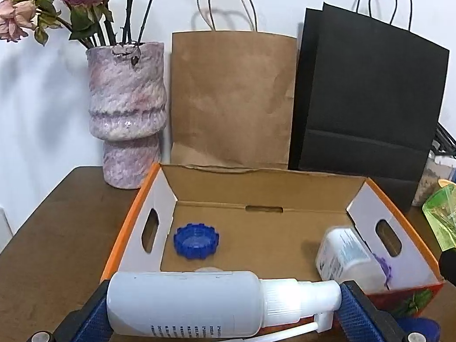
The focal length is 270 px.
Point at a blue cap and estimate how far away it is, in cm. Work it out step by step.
Pixel: (194, 241)
Endpoints: (173, 241), (218, 241)
Size in pixels = 218 − 173 = 45 px
True size ≈ 5.3 cm
Depth = focal length × true size / size in pixels = 270 × 5.3 / 45 = 31.8 cm
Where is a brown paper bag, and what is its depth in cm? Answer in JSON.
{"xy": [231, 79], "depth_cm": 38.9}
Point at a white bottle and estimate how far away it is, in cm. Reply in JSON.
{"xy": [148, 304], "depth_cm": 9.1}
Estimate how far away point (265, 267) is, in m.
0.310
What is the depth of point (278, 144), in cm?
42.9
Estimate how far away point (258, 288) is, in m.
0.096
